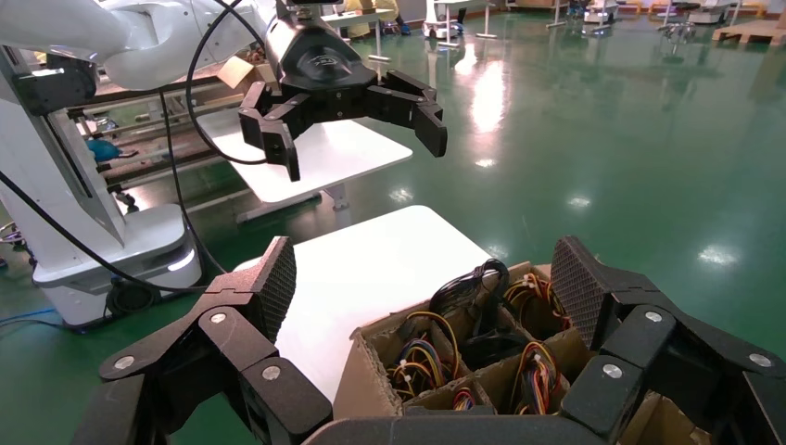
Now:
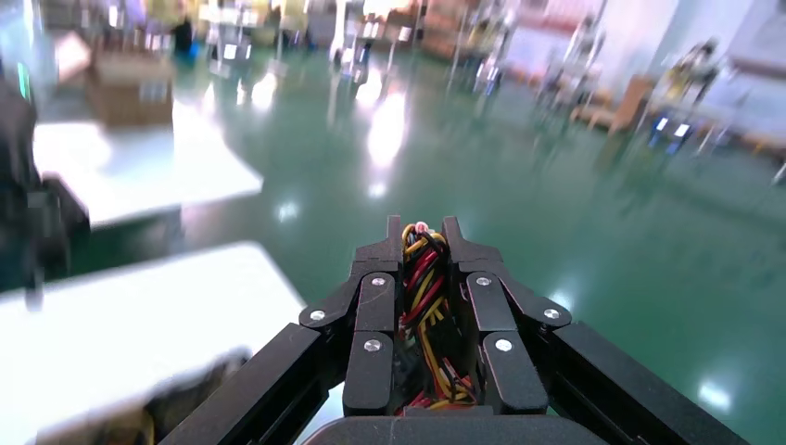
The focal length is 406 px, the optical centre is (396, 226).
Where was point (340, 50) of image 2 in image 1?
[434, 25]
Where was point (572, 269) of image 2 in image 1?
[746, 208]
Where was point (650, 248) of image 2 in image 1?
out of view
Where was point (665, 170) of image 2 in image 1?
out of view
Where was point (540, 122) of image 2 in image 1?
[670, 54]
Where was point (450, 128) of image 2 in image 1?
[564, 80]
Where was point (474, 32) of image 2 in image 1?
out of view
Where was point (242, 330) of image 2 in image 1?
[438, 274]
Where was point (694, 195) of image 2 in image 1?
out of view
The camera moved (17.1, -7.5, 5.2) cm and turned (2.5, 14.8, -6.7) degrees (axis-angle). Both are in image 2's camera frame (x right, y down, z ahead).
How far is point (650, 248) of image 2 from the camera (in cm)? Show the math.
Match in image 1: out of view, so can't triangulate
Depth by eye ≈ 306.7 cm
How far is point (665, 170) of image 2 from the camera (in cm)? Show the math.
Match in image 1: out of view, so can't triangulate
Depth by eye ≈ 520.0 cm
